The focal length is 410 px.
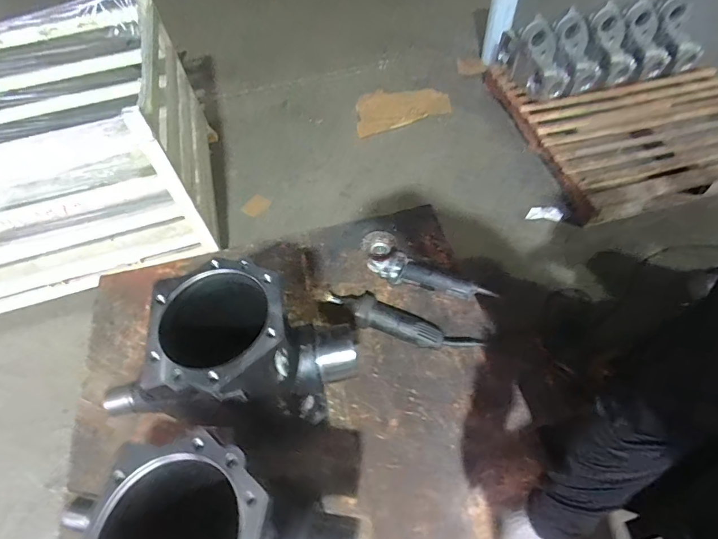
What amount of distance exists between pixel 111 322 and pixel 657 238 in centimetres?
183.8

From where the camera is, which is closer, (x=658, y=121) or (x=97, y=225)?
(x=97, y=225)

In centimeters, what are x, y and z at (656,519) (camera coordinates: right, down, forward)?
(42.5, 35.7, 57.8)

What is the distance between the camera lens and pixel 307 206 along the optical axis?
6.543ft

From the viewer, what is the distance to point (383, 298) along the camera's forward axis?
102.0cm

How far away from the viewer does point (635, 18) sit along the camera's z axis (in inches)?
65.95

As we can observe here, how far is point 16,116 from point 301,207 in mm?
1478

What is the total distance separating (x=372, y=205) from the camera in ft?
5.97

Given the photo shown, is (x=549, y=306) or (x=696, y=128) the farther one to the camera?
(x=696, y=128)

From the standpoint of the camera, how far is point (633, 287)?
1.47 metres

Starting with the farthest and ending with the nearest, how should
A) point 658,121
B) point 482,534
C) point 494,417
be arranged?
point 658,121 → point 494,417 → point 482,534

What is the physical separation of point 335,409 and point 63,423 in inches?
43.44

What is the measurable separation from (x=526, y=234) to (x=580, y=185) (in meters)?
0.28

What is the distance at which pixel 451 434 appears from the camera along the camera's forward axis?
82.3 centimetres

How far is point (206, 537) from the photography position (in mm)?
477

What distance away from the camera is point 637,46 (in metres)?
1.74

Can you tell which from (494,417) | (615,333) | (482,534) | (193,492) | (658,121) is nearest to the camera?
(193,492)

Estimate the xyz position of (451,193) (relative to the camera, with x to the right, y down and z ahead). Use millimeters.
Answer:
(413, -337, 1796)

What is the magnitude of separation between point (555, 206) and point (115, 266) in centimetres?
179.1

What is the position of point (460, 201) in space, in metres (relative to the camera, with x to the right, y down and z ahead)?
(0.446, -0.300, 1.767)

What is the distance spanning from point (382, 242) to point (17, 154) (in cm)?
117.5

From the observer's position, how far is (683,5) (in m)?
1.64

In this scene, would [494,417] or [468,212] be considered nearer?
[494,417]
